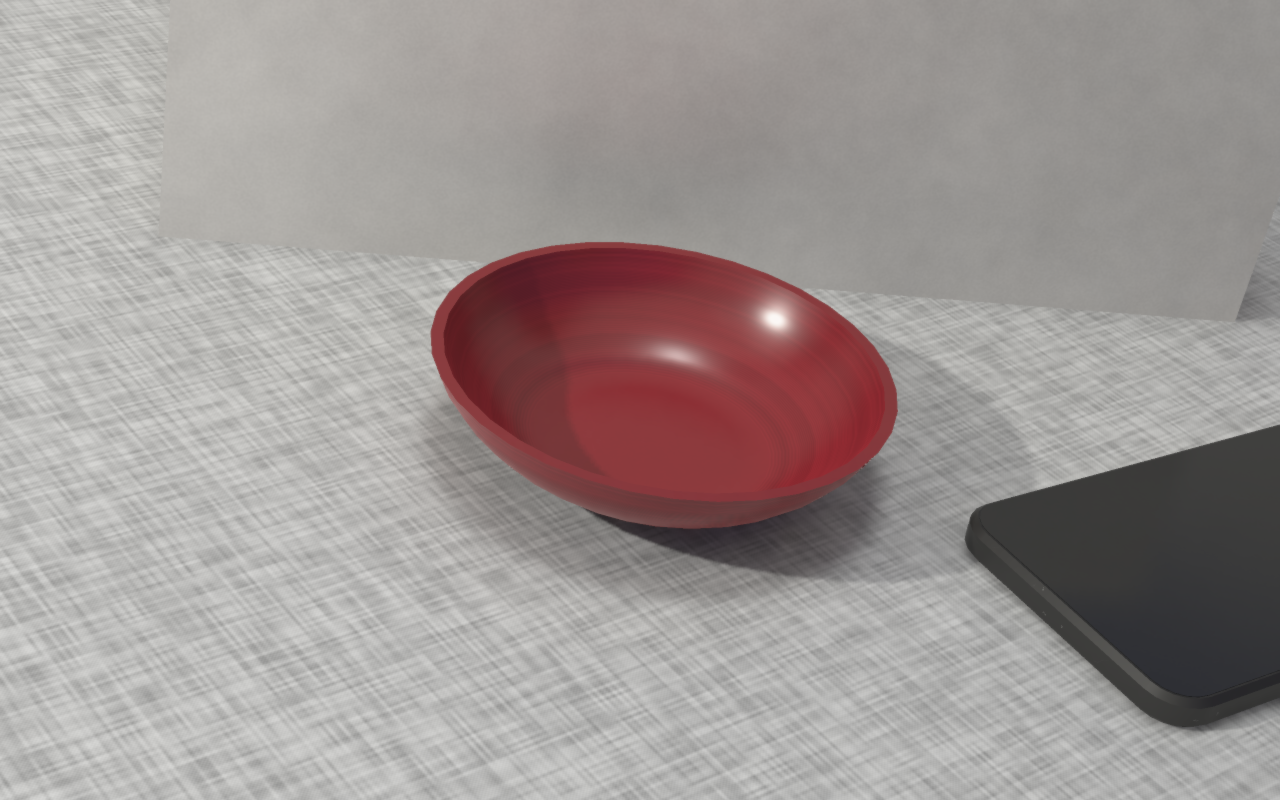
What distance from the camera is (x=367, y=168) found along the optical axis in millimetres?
578

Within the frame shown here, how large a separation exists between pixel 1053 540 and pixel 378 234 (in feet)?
0.640

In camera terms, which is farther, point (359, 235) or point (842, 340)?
point (359, 235)

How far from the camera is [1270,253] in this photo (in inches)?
26.68

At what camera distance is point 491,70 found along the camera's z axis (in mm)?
567

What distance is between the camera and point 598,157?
584mm

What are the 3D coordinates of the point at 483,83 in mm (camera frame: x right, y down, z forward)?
(-40, -80, 568)

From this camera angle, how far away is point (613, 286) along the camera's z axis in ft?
1.843

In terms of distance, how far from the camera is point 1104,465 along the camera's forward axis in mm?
562

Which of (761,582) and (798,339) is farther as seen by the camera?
(798,339)

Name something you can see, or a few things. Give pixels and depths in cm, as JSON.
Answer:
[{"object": "bowl", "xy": [661, 382], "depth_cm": 55.4}]

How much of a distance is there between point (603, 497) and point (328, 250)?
14.6 centimetres

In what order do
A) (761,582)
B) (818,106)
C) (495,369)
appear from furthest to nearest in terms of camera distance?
(818,106) → (495,369) → (761,582)

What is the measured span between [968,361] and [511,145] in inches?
5.26

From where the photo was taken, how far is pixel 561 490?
1.592 ft

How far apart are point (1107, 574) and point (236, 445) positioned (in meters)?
0.200

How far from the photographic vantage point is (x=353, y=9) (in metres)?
0.553

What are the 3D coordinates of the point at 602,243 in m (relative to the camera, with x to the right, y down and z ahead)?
(-0.009, -0.039, 0.562)
